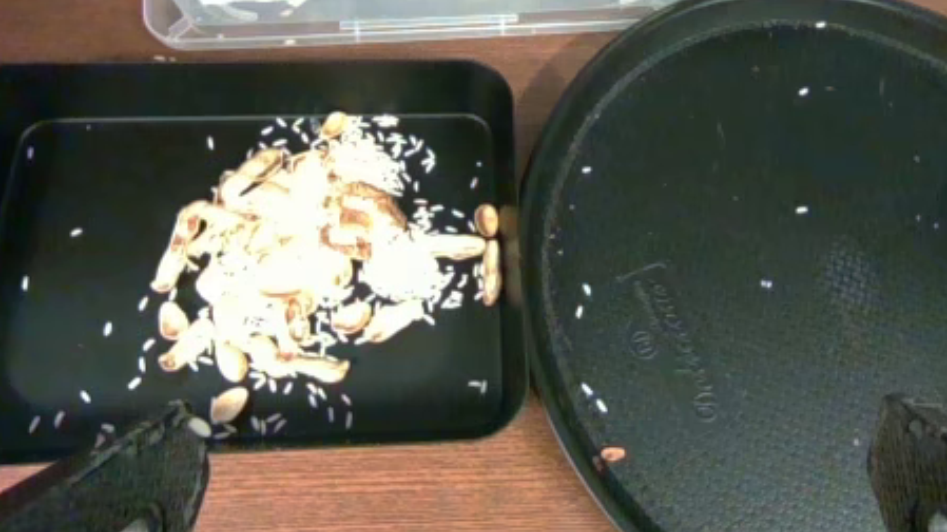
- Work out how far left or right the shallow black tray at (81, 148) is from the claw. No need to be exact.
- left 24 centimetres
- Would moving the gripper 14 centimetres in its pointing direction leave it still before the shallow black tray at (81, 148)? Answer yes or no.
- yes
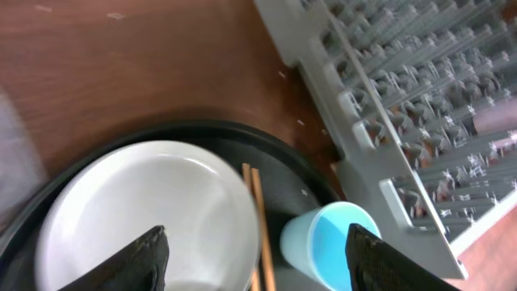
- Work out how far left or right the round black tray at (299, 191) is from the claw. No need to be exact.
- right 5 centimetres
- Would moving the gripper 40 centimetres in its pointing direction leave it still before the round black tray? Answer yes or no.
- no
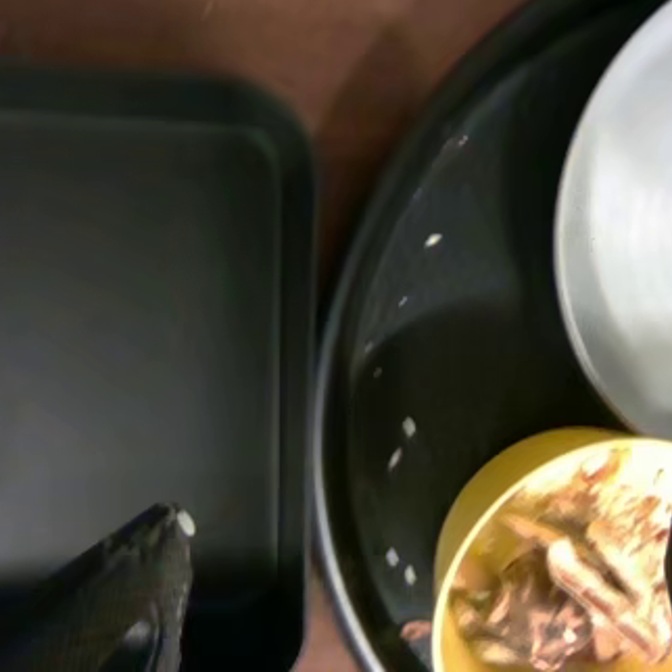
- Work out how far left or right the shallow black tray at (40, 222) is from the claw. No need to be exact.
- left 12 centimetres
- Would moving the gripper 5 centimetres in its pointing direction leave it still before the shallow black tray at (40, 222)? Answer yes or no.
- yes
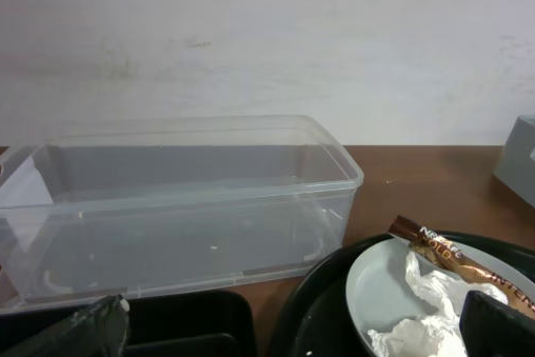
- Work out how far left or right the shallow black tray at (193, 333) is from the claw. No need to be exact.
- left 8 centimetres
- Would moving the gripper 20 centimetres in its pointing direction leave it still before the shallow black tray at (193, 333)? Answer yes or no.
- no
